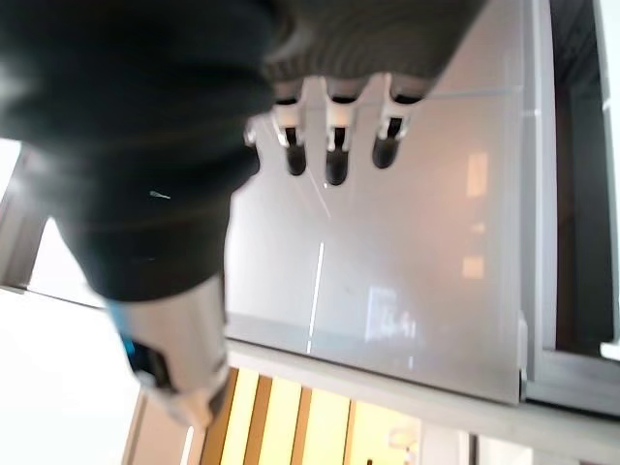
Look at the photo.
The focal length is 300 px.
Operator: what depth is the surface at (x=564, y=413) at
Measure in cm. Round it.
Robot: 37 cm
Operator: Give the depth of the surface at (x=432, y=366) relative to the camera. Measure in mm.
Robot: 436 mm
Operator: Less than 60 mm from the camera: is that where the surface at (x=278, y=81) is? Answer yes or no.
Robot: no
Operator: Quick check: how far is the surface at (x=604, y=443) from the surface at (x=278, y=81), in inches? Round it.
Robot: 19 in
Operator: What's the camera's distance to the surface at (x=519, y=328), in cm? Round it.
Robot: 42 cm
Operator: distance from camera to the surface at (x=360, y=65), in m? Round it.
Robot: 0.08 m
